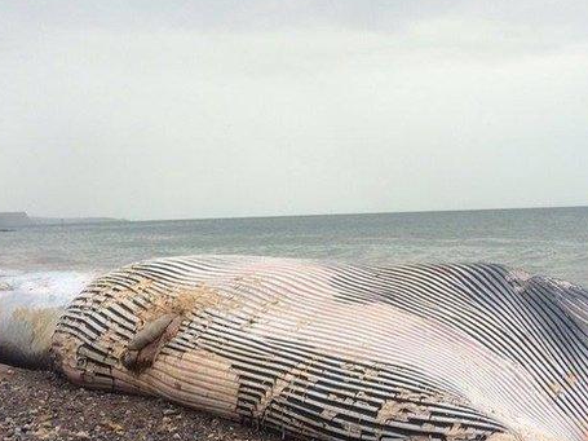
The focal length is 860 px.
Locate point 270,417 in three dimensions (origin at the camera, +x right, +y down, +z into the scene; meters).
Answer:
(-0.13, 1.13, 4.90)

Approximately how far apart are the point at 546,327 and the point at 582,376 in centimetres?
40

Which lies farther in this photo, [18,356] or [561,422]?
[18,356]

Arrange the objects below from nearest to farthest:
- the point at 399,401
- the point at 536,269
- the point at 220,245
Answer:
the point at 399,401
the point at 536,269
the point at 220,245

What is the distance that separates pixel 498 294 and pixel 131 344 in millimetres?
2445

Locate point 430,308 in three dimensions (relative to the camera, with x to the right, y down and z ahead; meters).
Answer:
(0.84, 0.54, 5.24)

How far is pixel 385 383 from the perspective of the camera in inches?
180

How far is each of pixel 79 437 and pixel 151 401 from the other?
30.8 inches

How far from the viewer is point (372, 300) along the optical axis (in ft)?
17.5

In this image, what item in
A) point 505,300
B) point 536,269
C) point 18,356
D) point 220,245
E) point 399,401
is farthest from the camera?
point 220,245

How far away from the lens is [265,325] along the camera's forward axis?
5247mm

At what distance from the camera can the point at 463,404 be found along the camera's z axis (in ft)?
14.5

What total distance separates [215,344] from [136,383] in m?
0.74

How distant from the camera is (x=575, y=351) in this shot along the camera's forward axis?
5016mm

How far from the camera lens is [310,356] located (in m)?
4.89

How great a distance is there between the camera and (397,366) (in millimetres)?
4651

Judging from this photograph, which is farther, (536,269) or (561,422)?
(536,269)

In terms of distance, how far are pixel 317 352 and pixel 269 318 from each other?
517 mm

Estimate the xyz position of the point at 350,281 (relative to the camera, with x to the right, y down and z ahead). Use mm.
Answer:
(374, 400, 5610)

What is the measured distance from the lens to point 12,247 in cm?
4470

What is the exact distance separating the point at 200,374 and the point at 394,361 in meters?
1.31

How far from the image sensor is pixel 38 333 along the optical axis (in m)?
6.73

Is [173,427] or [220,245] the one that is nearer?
[173,427]
